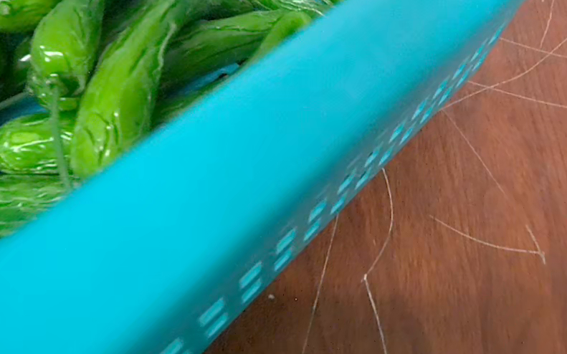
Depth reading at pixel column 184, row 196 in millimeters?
73 mm
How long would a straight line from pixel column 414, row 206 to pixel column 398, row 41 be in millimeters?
114 mm
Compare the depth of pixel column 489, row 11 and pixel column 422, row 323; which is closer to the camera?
pixel column 489, row 11
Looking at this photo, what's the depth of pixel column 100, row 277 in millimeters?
70 mm
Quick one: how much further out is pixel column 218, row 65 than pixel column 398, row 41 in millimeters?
103 mm
